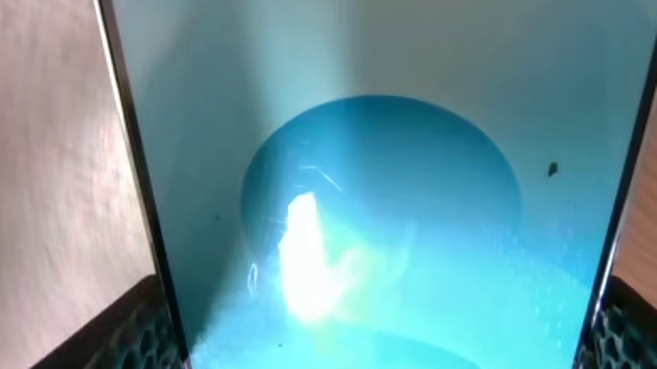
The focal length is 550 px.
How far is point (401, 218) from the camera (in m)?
0.08
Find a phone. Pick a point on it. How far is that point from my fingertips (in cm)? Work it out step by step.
Where the fingertips would meet: at (368, 315), depth ≈ 9.5 cm
Phone: at (389, 34), depth ≈ 6.4 cm
Ahead = object depth - fingertip depth = 6.4 - 9.5 = -3.1 cm
Right of the fingertips ≈ 0.3 cm
Down from the fingertips ≈ -4.4 cm
Distance = √(ahead² + right² + down²) = √((-3.1)² + 0.3² + (-4.4)²) = 5.4 cm
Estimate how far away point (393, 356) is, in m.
0.09
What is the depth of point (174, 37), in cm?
6.5
